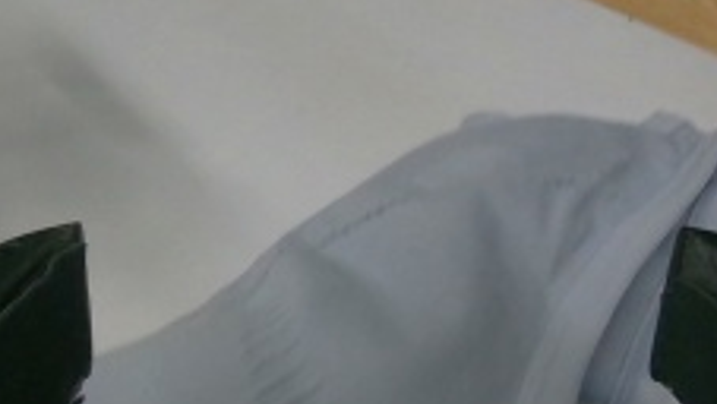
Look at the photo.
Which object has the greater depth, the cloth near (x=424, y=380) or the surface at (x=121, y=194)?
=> the surface at (x=121, y=194)
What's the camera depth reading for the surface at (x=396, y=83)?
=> 353 millimetres
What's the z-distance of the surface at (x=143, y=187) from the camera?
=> 301 millimetres
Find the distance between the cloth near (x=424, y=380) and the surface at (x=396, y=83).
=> 211 millimetres
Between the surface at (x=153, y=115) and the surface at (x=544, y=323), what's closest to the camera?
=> the surface at (x=544, y=323)
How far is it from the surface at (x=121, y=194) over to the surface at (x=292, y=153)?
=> 79 millimetres
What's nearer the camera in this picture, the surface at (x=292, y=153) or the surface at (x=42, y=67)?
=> the surface at (x=292, y=153)
